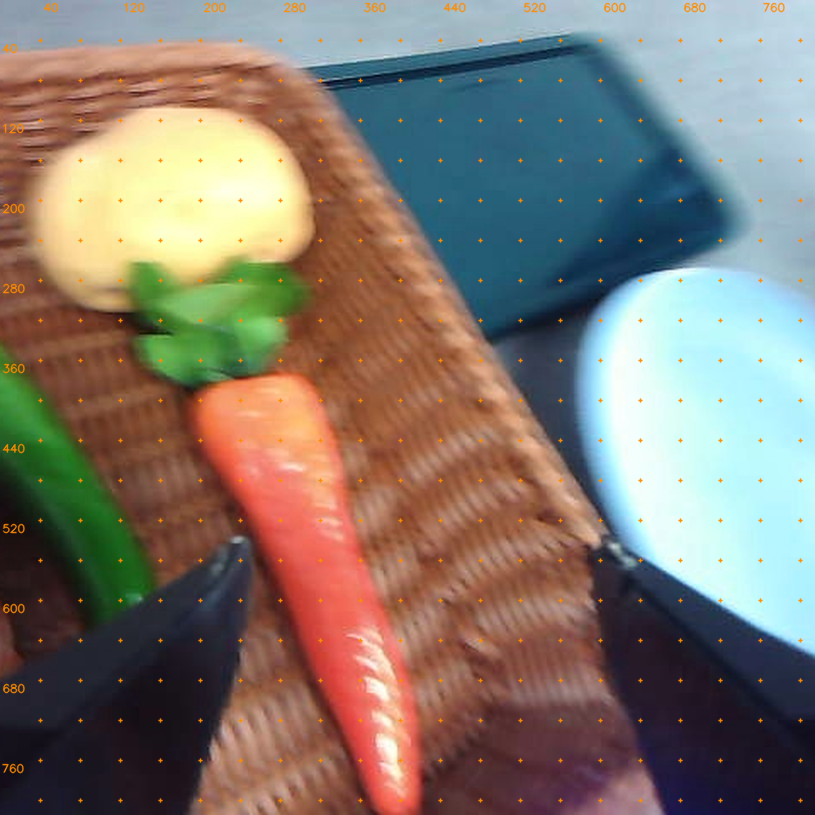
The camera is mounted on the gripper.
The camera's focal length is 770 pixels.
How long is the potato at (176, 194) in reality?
It's about 9.0cm long.
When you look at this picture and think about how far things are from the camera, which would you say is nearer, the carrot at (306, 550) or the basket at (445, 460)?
The carrot is in front.
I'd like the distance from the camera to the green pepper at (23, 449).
That's 22.0cm.
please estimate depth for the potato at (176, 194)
Around 24.1cm.
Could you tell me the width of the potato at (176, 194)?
5.9cm, roughly.
